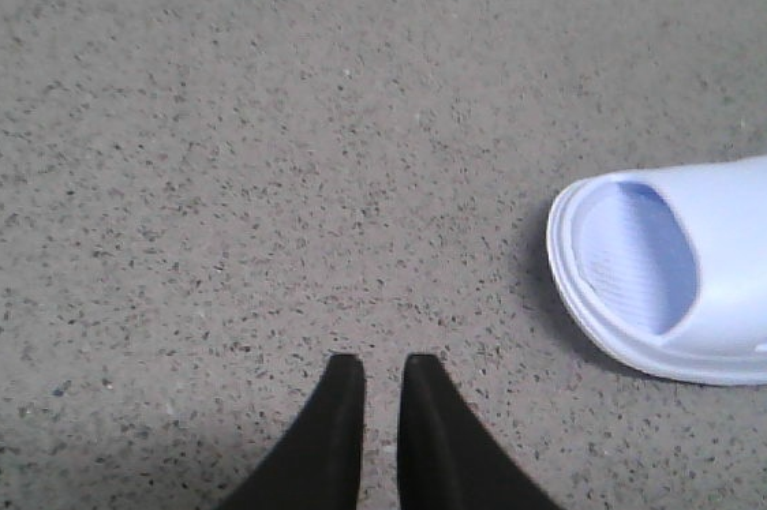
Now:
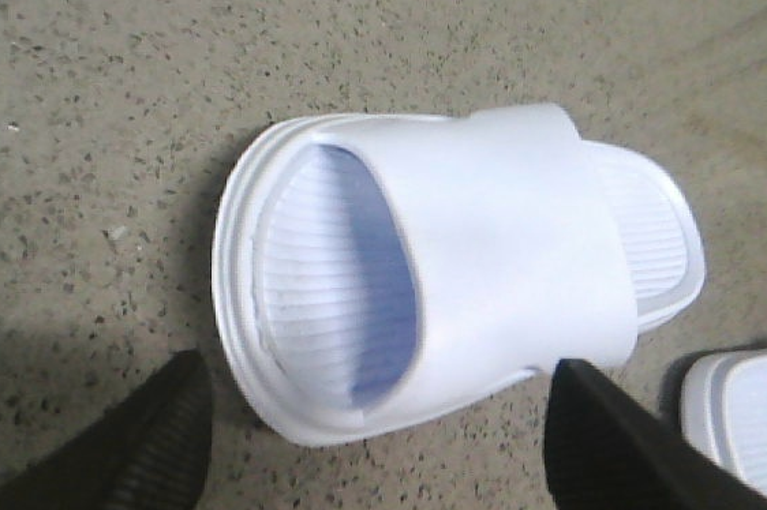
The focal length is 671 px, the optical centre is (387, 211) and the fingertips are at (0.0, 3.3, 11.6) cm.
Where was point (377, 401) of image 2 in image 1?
[671, 330]
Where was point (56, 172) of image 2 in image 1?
[456, 206]
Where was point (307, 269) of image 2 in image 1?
[613, 256]
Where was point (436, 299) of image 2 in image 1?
[711, 263]
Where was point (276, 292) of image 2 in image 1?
[590, 260]
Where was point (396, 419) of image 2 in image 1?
[688, 344]
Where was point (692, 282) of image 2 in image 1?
out of view
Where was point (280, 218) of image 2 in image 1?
[590, 223]
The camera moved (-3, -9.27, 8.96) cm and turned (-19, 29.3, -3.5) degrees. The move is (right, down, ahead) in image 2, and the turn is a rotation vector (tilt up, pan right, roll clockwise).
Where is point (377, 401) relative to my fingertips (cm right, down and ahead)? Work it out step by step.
Match in image 1: (671, 330)
Lens distortion: small
Corrected for the turn = (671, 330) rotated by (19, -29.3, 3.5) degrees = (309, 106)
Disparity in y = 106 − 401 = -295 px
Pixels from centre = 106 − 211 = -105 px
Depth = (focal length × move down − pixels from centre × move ahead) / disparity = (671 × (-9.27) − (-105) × 8.96) / (-295) = (-6220.17 − (-940.8)) / (-295) = -5279.37 / (-295) = 17.9 cm
Right of the camera = (x − centre x) × depth / focal length = (377 − 387) × 17.9 / 671 = -0.3 cm
Down from the camera = (y − centre y) × depth / focal length = (401 − 211) × 17.9 / 671 = 5.1 cm
From the fingertips = (right, down, depth) − fingertips = (-0.3, 5.1, 17.9) − (0.0, 3.3, 11.6) = (-0.3, 1.8, 6.3) cm
Between the fingers? no
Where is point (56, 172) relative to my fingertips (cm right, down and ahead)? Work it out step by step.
Match in image 1: (456, 206)
Lens distortion: small
Corrected for the turn = (456, 206) rotated by (19, -29.3, 3.5) degrees = (94, -49)
Disparity in y = -49 − 172 = -221 px
Pixels from centre = -49 − 211 = -260 px
Depth = (focal length × move down − pixels from centre × move ahead) / disparity = (671 × (-9.27) − (-260) × 8.96) / (-221) = (-6220.17 − (-2329.6)) / (-221) = -3890.57 / (-221) = 17.6 cm
Right of the camera = (x − centre x) × depth / focal length = (56 − 387) × 17.6 / 671 = -8.7 cm
Down from the camera = (y − centre y) × depth / focal length = (172 − 211) × 17.6 / 671 = -1.0 cm
From the fingertips = (right, down, depth) − fingertips = (-8.7, -1.0, 17.6) − (0.0, 3.3, 11.6) = (-8.7, -4.3, 6.0) cm
Between the fingers? no
